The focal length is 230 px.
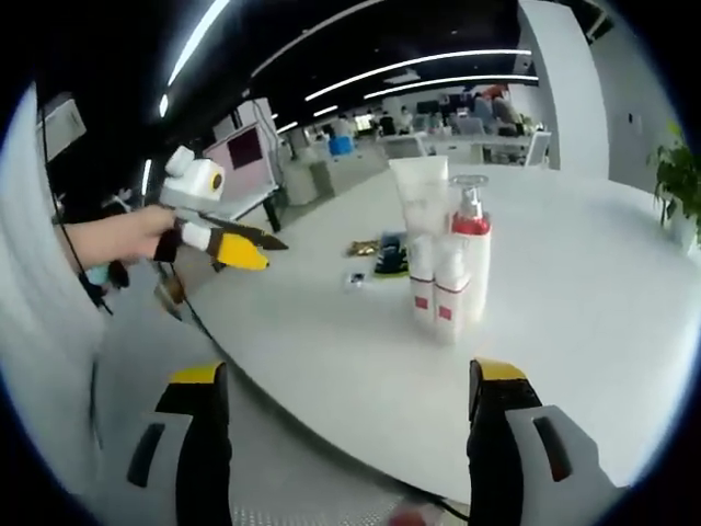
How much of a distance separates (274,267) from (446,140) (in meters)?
2.373

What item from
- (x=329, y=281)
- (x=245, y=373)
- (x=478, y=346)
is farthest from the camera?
(x=329, y=281)

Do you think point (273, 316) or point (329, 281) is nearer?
point (273, 316)

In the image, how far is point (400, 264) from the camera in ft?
1.276

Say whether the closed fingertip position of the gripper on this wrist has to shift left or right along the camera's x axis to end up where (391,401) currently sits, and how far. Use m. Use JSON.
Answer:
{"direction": "right", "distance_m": 0.032}

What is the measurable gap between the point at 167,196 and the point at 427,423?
1.219 feet

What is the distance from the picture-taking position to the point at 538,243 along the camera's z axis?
321 millimetres

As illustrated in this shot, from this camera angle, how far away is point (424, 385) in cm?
20.1

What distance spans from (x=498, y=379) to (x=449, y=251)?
12.7 cm

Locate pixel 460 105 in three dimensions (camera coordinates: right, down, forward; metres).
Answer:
(2.319, -3.227, 3.514)

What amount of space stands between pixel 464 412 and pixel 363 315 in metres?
0.190

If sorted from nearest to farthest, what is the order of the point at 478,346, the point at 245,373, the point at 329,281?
the point at 478,346
the point at 245,373
the point at 329,281

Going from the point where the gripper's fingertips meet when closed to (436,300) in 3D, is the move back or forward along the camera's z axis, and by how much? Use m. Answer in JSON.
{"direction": "forward", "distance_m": 0.085}

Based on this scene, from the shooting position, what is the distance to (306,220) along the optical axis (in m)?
0.762

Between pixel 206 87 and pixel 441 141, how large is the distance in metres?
2.280

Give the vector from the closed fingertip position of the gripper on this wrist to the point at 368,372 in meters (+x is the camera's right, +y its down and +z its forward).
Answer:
(0.012, 0.063, 0.106)

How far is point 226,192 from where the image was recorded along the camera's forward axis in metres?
0.810

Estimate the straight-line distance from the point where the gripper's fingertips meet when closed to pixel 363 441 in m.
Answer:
0.114

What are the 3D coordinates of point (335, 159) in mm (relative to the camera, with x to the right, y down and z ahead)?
(-150, -1381, 2864)

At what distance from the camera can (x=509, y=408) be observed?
54mm

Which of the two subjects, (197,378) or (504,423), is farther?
(197,378)

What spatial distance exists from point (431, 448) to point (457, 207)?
221mm

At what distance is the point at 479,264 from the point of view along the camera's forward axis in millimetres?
201

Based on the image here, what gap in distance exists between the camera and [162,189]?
20.8cm

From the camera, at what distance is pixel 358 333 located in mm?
287

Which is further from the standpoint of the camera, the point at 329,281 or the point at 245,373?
the point at 329,281

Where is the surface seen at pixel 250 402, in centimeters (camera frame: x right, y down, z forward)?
(-11.9, 17.1, 23.0)
